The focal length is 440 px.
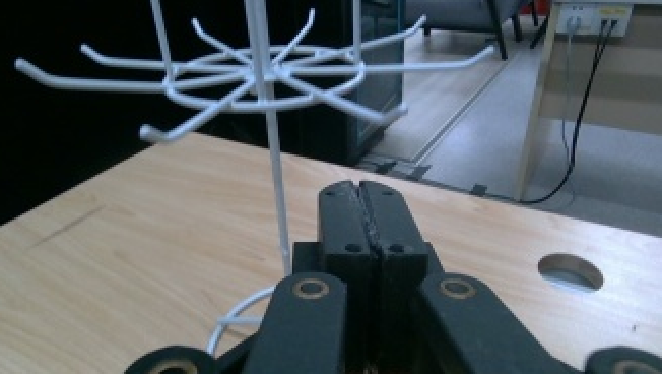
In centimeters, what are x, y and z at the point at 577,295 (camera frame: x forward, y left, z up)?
(34.6, -19.3, -8.5)

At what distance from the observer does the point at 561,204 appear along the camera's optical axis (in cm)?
159.9

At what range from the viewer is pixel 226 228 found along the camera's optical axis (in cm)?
44.9

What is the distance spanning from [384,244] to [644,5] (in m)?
1.43

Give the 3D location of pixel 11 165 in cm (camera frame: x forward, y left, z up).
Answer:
(81.3, 60.4, 4.0)

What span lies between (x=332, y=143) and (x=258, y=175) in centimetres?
121.9

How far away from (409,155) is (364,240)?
6.320 feet

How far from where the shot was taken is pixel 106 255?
425 mm

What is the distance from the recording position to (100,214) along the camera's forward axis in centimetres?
48.8

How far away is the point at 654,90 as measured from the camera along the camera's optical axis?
124.2 cm

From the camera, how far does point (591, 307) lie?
1.095 ft

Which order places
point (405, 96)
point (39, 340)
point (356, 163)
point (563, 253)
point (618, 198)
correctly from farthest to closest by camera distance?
point (405, 96) → point (356, 163) → point (618, 198) → point (563, 253) → point (39, 340)

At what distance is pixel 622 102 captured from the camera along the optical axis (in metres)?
1.30

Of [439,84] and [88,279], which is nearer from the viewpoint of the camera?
[88,279]

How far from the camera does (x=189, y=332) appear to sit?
1.098 ft

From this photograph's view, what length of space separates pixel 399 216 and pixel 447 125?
2.23m

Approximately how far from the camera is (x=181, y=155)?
0.60m

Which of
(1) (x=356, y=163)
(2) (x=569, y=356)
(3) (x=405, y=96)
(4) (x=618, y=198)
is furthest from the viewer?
(3) (x=405, y=96)

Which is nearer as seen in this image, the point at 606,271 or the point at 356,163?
the point at 606,271

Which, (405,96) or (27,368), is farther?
(405,96)

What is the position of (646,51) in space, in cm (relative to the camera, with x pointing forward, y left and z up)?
(120.8, -85.1, 36.4)

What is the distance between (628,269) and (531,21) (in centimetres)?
389.7

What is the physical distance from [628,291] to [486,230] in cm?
12.1
